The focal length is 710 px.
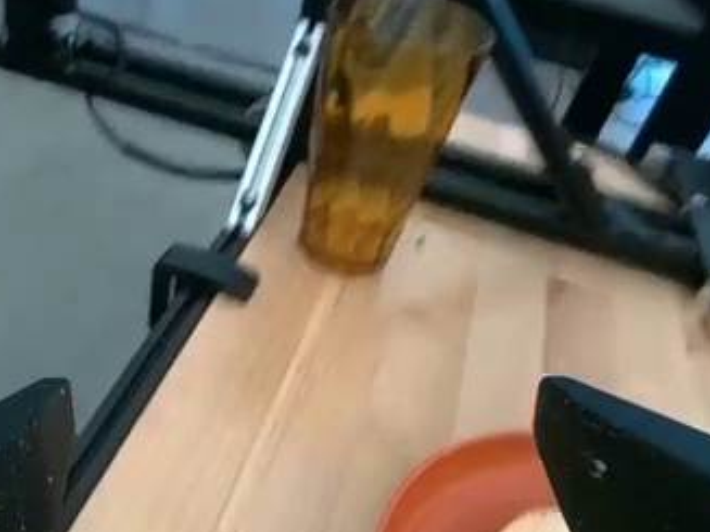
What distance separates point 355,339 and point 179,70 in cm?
32.0

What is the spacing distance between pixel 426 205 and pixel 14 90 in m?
2.19

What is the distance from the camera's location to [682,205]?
2.004 ft

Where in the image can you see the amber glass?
(383, 127)

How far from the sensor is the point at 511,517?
1.038 ft

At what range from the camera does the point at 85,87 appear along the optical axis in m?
0.58

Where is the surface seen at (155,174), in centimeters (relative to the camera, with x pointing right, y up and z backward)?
(-60.8, 27.8, -207.2)

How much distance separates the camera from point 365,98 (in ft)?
1.32

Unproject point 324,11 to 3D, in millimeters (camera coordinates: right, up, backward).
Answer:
(-22, 175, -490)

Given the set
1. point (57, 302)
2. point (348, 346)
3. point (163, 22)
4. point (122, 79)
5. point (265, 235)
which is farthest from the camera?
point (163, 22)

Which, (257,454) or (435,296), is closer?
(257,454)

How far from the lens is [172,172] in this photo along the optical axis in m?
2.11

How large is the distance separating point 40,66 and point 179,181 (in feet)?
5.01

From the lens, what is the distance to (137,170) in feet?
6.76

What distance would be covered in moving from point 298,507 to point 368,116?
218 mm

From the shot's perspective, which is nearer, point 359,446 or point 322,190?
point 359,446

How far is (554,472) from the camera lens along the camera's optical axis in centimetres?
10.6

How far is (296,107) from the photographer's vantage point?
1.625 feet
